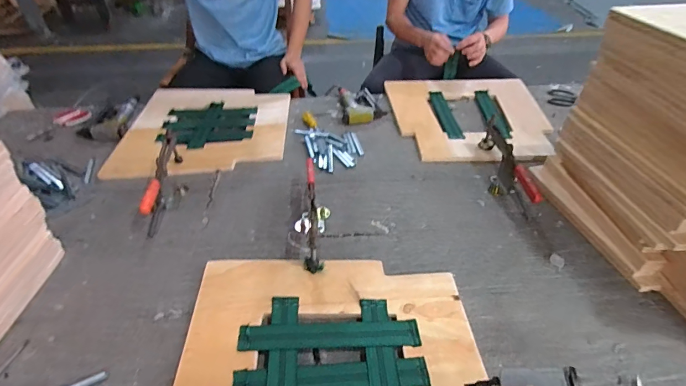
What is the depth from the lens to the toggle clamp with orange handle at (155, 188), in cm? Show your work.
Opposite edges: (175, 133), (146, 236)
Real size across the line of sight ≈ 25.1 cm
Size in the image = √((175 - 146)² + (236 - 133)²) = 107 px
Focal length ≈ 380 px
Distance = focal length · real size / size in the image = 380 · 25.1 / 107 = 89.1 cm
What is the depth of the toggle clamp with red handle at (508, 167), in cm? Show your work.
Opposite edges: (482, 137), (530, 219)
Real size across the line of sight ≈ 23.4 cm
Size in the image = √((530 - 482)² + (219 - 137)²) = 95 px
Distance = focal length · real size / size in the image = 380 · 23.4 / 95 = 93.6 cm
